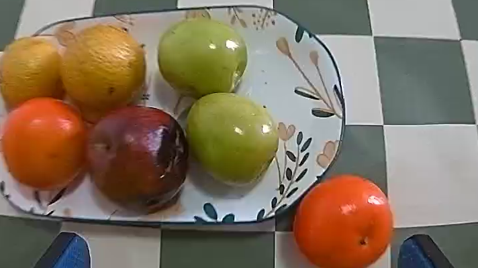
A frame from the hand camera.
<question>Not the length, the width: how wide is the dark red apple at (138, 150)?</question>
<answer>6.2 cm.</answer>
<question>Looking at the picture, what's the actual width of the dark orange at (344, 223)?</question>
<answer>5.9 cm.</answer>
